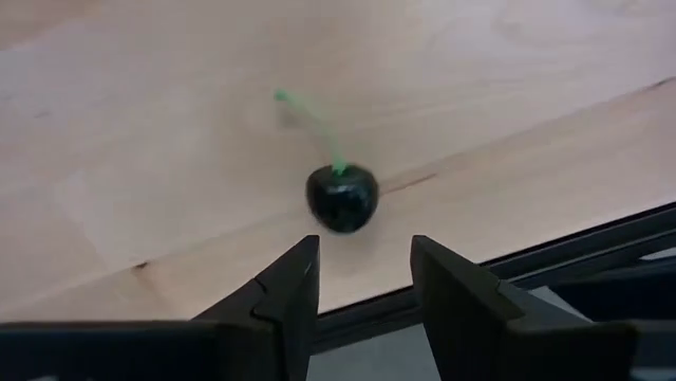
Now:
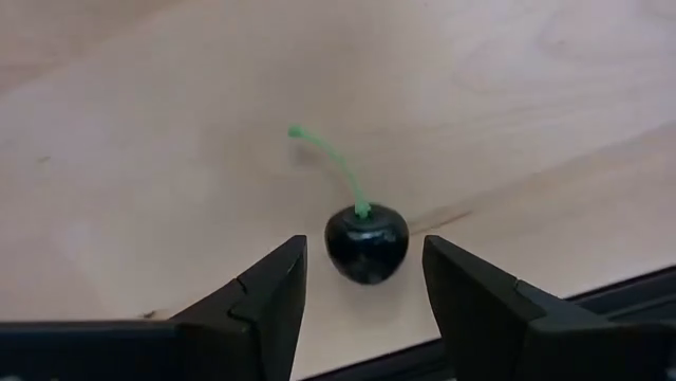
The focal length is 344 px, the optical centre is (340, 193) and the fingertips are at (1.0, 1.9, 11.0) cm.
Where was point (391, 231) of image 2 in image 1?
[363, 187]
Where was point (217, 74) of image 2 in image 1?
[208, 39]
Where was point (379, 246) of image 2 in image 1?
[353, 199]
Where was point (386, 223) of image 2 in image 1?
[358, 180]
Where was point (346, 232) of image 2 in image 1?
[324, 187]
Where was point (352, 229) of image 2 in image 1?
[328, 184]
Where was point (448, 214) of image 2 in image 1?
[415, 175]
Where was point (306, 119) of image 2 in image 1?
[290, 84]
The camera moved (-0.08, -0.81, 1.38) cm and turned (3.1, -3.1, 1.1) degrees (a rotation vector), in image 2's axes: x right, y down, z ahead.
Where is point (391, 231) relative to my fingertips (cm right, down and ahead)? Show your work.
Same point in image 1: (363, 187)
Lens distortion: small
With the camera's turn undone = (363, 187) rotated by (-3.1, 3.1, -1.1) degrees = (382, 205)
Parallax in y = 205 - 231 = -26 px
Pixels from centre = 205 - 193 = 12 px
Depth = (focal length × move down - pixels from centre × move ahead) / parallax = (344 × (-0.81) - 12 × 1.38) / (-26) = (-278.64 - 16.56) / (-26) = -295.2 / (-26) = 11.4 cm
Right of the camera = (x - centre x) × depth / focal length = (391 - 340) × 11.4 / 344 = 1.7 cm
Down from the camera = (y - centre y) × depth / focal length = (231 - 193) × 11.4 / 344 = 1.3 cm
Offset = (right, down, depth) - fingertips = (1.7, 1.3, 11.4) - (1.0, 1.9, 11.0) = (0.7, -0.6, 0.4) cm
Is that point where the fingertips would close? maybe
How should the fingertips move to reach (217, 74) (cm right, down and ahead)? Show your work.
Same point in image 1: (208, 39)
Lens distortion: small
With the camera's turn undone = (208, 39) rotated by (-3.1, 3.1, -1.1) degrees = (229, 66)
Parallax in x = 229 - 217 = 12 px
Pixels from centre = 229 - 340 = -111 px
Depth = (focal length × move right - pixels from centre × move ahead) / parallax = (344 × (-0.08) - (-111) × 1.38) / 12 = (-27.52 - (-153.18)) / 12 = 125.66 / 12 = 10.5 cm
Right of the camera = (x - centre x) × depth / focal length = (217 - 340) × 10.5 / 344 = -3.8 cm
Down from the camera = (y - centre y) × depth / focal length = (74 - 193) × 10.5 / 344 = -3.6 cm
Offset = (right, down, depth) - fingertips = (-3.8, -3.6, 10.5) - (1.0, 1.9, 11.0) = (-4.8, -5.5, -0.5) cm
Is that point where the fingertips would close? no
